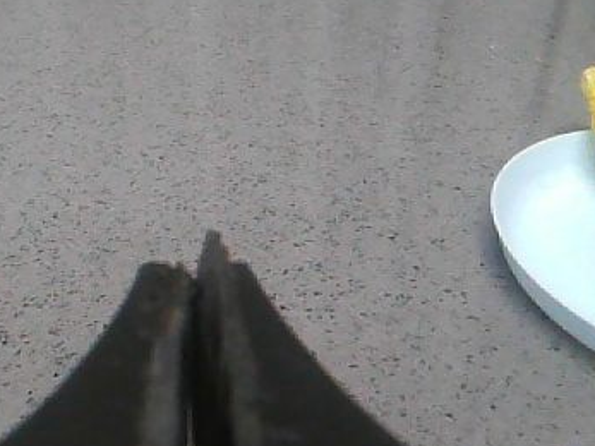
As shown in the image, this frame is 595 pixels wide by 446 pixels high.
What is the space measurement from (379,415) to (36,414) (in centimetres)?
24.3

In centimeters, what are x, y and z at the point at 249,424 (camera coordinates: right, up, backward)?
(-0.5, -1.9, -8.1)

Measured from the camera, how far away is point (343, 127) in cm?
48.2

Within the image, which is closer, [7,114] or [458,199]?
[458,199]

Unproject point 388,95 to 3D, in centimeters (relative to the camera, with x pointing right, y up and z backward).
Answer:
(5.5, 7.8, -51.7)

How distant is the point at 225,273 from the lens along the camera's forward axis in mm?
114

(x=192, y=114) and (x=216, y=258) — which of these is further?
(x=192, y=114)

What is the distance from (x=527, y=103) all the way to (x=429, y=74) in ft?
0.21

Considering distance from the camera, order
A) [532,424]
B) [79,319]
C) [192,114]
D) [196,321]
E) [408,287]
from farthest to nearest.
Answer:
1. [192,114]
2. [408,287]
3. [79,319]
4. [532,424]
5. [196,321]

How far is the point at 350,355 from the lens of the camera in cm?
33.4

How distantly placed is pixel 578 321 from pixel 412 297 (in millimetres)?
64

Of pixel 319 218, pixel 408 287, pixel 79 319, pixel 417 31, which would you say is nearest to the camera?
pixel 79 319

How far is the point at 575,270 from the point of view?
38.1 cm

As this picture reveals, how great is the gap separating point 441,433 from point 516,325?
0.07 m

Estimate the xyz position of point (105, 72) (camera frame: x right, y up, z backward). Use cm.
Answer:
(-12.4, 9.6, -52.9)

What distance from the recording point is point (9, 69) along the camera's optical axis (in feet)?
1.72

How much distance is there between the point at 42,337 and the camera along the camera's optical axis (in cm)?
32.9

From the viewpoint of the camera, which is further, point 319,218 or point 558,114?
point 558,114

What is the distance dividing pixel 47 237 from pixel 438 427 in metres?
0.19

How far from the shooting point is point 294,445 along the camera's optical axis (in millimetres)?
77

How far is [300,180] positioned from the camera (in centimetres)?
43.2

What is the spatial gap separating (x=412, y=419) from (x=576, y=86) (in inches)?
12.02

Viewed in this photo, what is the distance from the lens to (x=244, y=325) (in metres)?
0.10
